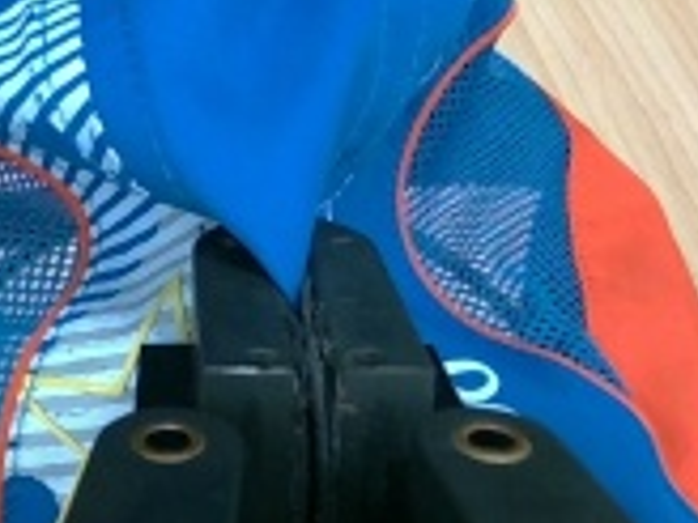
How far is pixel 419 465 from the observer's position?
0.073 metres

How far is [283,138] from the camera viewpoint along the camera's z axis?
10.2cm

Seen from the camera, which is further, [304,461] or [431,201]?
[431,201]

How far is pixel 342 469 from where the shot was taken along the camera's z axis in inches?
3.19

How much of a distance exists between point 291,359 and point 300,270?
0.62 inches

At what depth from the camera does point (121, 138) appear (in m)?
0.106

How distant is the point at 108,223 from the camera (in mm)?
116

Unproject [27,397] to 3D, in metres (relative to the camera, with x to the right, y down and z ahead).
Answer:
(-0.044, 0.019, 0.123)

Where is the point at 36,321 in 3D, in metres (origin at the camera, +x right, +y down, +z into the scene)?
(-0.043, 0.008, 0.124)

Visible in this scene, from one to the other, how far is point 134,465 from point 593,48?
43.9cm

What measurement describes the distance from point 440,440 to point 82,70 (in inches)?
2.50

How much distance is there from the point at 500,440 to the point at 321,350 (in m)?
0.018

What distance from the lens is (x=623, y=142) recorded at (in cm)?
45.5

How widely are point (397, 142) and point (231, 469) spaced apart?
0.257 ft

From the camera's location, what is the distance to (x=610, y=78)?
0.465m

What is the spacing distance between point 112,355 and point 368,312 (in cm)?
4.7

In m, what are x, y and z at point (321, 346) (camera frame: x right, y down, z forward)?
(-0.003, 0.008, 0.086)

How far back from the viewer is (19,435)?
0.123 meters

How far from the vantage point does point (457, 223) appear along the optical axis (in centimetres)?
13.5
